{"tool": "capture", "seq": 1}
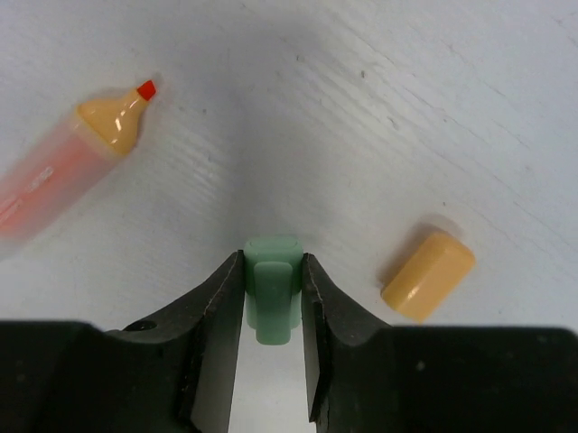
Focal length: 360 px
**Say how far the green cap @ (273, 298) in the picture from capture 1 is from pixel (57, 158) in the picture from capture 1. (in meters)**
roughly 0.096 m

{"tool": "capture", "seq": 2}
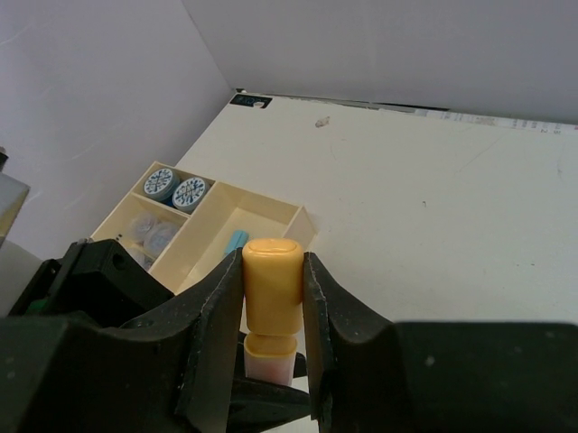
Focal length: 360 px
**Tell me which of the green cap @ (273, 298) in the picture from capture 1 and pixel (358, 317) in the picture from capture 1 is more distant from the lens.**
the green cap @ (273, 298) in the picture from capture 1

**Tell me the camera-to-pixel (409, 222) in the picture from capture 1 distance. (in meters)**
roughly 0.160 m

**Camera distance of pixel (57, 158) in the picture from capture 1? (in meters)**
roughly 0.129 m

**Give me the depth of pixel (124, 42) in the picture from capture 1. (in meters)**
roughly 0.125 m

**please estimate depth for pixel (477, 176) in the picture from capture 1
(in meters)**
roughly 0.152 m

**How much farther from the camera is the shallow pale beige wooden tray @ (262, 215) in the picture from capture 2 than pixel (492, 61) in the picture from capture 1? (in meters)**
0.447 m

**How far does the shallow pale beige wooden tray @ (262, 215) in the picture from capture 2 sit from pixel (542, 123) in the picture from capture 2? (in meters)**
roughly 0.446 m

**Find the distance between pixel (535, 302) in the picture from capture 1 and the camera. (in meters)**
roughly 0.182 m

